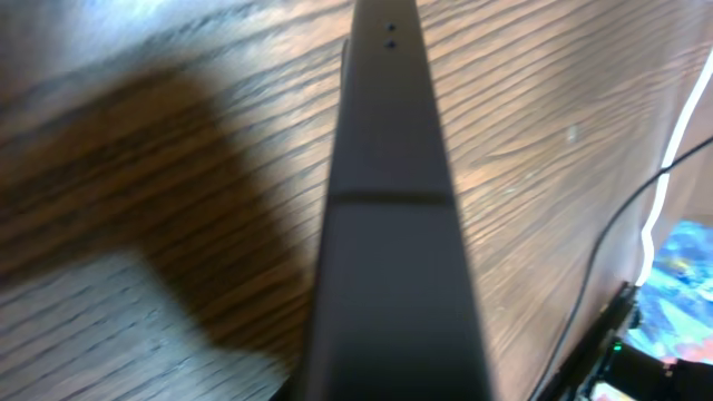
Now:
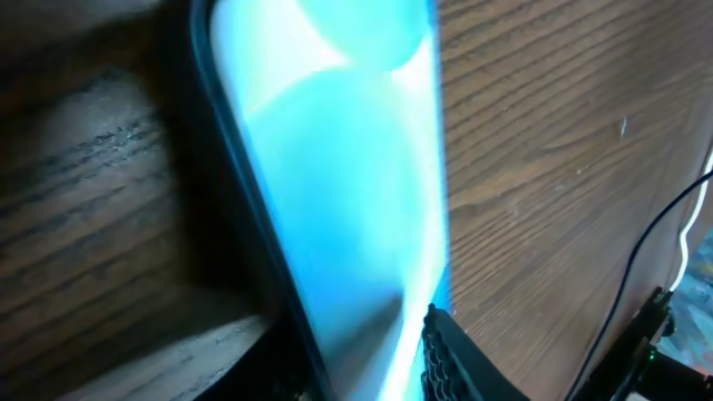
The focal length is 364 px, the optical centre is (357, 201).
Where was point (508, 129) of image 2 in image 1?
[453, 140]
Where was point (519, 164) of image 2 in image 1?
[467, 170]
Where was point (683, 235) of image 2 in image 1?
[646, 231]
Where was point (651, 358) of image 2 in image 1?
[616, 349]
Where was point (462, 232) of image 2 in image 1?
hidden
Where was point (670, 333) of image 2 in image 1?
[636, 325]
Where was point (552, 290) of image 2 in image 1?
[511, 285]
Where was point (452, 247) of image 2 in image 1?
hidden
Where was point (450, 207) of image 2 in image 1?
hidden
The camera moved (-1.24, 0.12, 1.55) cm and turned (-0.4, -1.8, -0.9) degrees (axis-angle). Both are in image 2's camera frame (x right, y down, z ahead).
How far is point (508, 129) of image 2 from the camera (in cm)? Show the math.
In image 1: (453, 140)
Lens distortion: small
Corrected for the turn = (453, 140) rotated by (0.4, 1.8, 0.9) degrees = (466, 138)
Shift in x = 466 - 508 = -42 px
Pixels from centre = 466 - 357 = 109 px
Depth = (focal length * move right - pixels from centre * move ahead) / shift = (364 * (-1.24) - 109 * 1.55) / (-42) = (-451.36 - 168.95) / (-42) = -620.31 / (-42) = 14.8 cm
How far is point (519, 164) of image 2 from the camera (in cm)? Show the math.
In image 1: (467, 170)
Lens distortion: small
Corrected for the turn = (467, 170) rotated by (0.4, 1.8, 0.9) degrees = (480, 169)
Shift in x = 480 - 519 = -39 px
Pixels from centre = 480 - 357 = 123 px
Depth = (focal length * move right - pixels from centre * move ahead) / shift = (364 * (-1.24) - 123 * 1.55) / (-39) = (-451.36 - 190.65) / (-39) = -642.01 / (-39) = 16.5 cm
